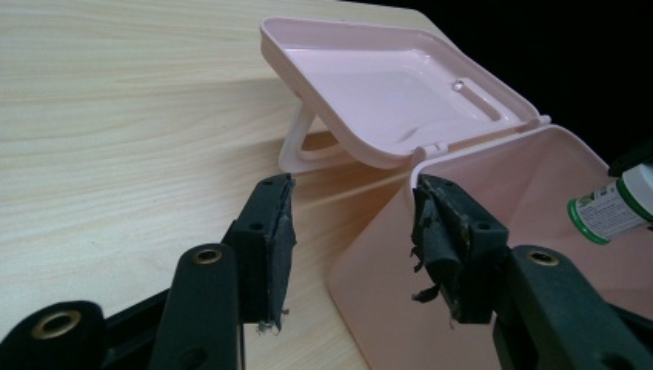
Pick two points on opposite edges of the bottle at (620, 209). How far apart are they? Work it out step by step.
Real size: about 3.4 cm
Edge pixels: (607, 183), (630, 229)
Apparent size = sqrt((630 - 607)^2 + (229 - 183)^2) = 51 px
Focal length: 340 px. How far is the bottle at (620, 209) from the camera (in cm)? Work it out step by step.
Distance from the camera = focal length * real size / apparent size = 340 * 3.4 / 51 = 22.7 cm
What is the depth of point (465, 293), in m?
0.078
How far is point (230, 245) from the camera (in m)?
0.074
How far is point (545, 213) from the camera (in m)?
0.308
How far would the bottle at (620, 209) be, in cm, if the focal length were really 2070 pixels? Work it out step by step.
Distance from the camera = focal length * real size / apparent size = 2070 * 3.4 / 51 = 138.0 cm
